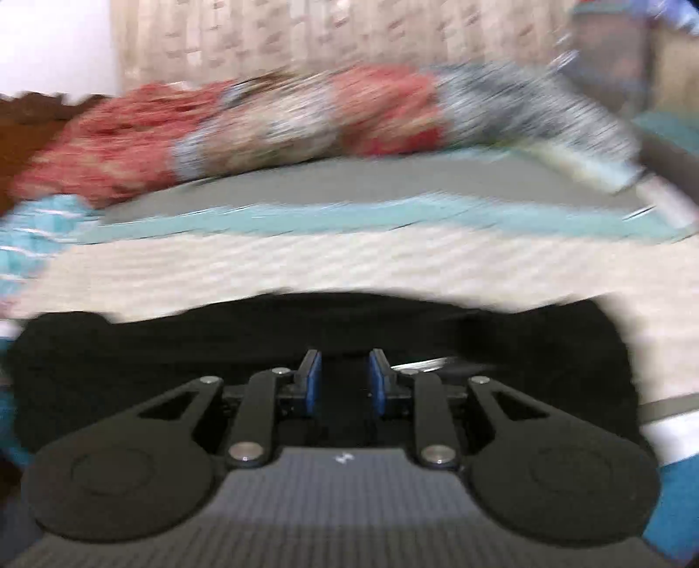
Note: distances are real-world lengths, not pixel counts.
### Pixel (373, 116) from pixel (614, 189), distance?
Around 52.8 cm.

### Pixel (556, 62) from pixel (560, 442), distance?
Around 148.2 cm.

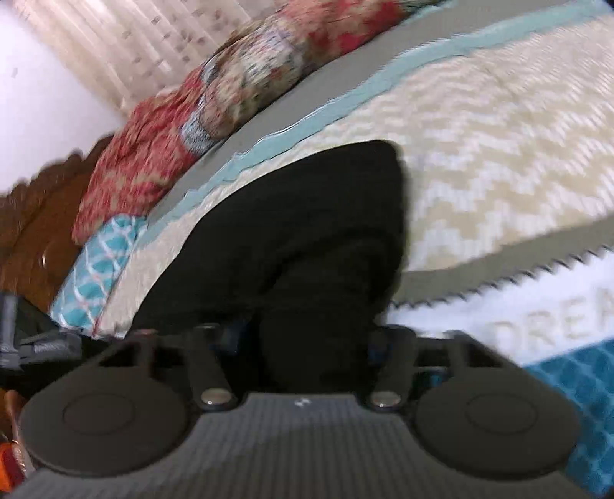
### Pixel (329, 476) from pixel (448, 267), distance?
Around 13.1 cm.

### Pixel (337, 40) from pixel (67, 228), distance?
Around 117.3 cm.

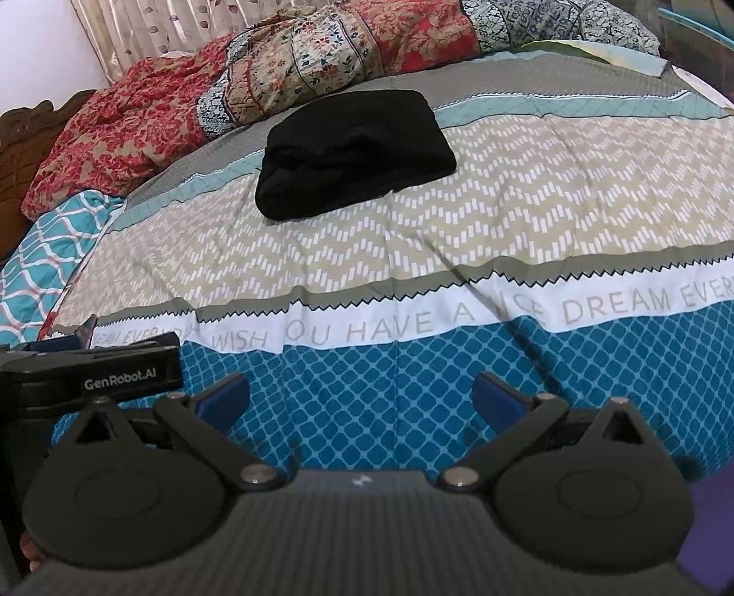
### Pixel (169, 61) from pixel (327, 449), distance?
Around 130.7 cm.

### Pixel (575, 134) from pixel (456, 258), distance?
Around 25.9 cm.

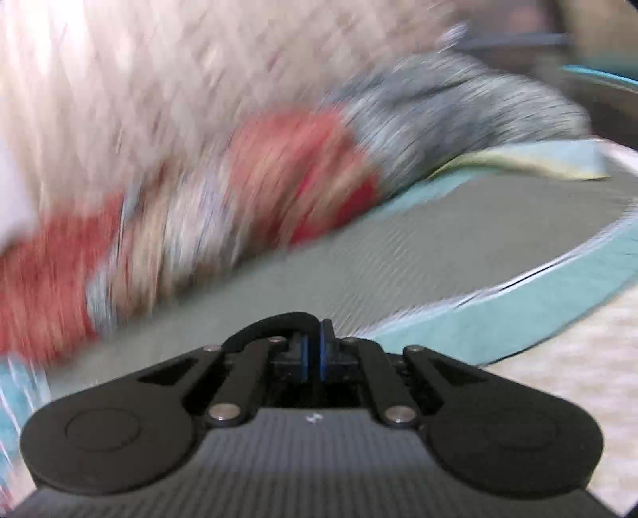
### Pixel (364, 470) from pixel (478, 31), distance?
Around 117.1 cm.

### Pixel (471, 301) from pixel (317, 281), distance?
Around 21.0 cm.

